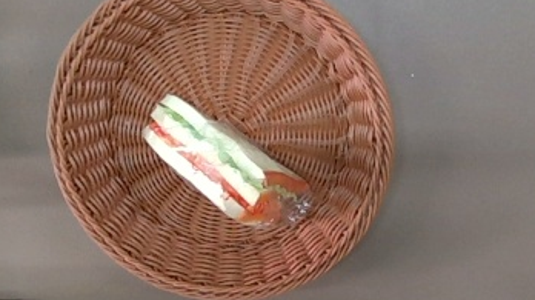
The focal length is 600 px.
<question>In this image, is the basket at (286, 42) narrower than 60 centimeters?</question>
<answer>yes</answer>
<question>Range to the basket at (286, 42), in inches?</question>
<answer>approx. 21 inches</answer>
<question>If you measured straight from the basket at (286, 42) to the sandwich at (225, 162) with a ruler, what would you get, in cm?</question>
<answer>approx. 13 centimeters</answer>
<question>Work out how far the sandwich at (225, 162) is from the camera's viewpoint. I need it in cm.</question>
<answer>approx. 47 centimeters</answer>
